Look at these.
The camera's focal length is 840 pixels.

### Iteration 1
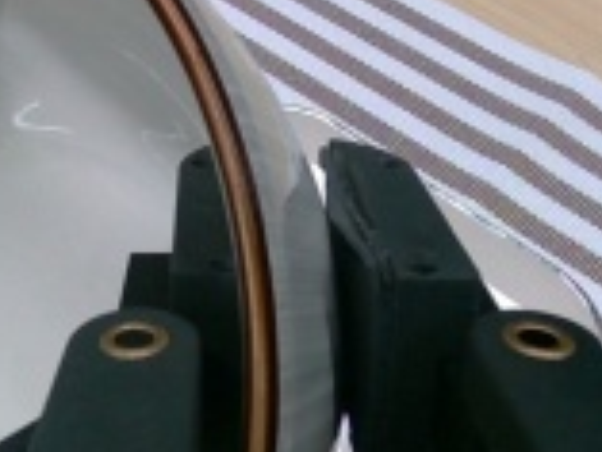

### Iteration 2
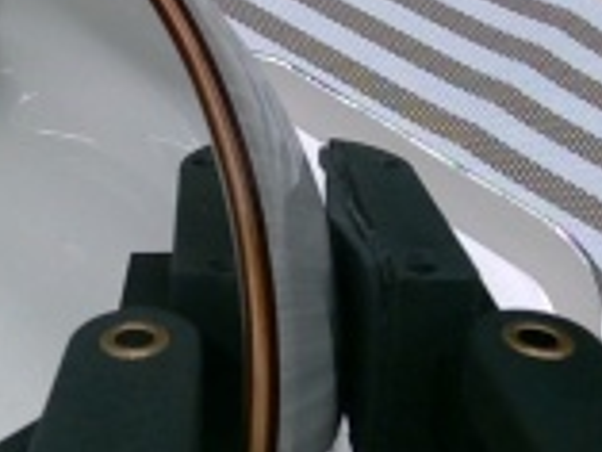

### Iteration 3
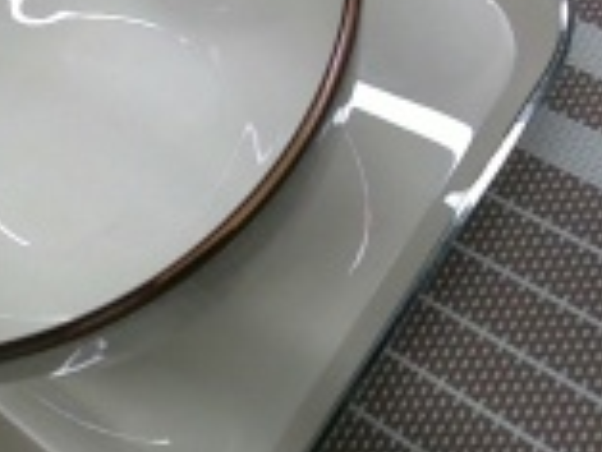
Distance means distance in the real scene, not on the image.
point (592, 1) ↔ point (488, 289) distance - 7 centimeters.
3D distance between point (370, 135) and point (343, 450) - 6 centimeters.
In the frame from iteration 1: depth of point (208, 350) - 8 centimeters.
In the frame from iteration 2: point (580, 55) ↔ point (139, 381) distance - 28 centimeters.
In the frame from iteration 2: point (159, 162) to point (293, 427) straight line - 7 centimeters.
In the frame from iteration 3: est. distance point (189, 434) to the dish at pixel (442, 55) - 10 centimeters.
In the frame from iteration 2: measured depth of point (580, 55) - 31 centimeters.
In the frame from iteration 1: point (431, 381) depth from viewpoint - 8 centimeters.
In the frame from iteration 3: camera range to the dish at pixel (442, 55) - 19 centimeters.
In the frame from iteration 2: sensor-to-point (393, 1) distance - 32 centimeters.
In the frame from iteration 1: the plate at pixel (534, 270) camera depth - 29 centimeters.
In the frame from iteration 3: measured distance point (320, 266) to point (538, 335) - 4 centimeters.
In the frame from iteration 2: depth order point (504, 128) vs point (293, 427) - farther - Point (504, 128).
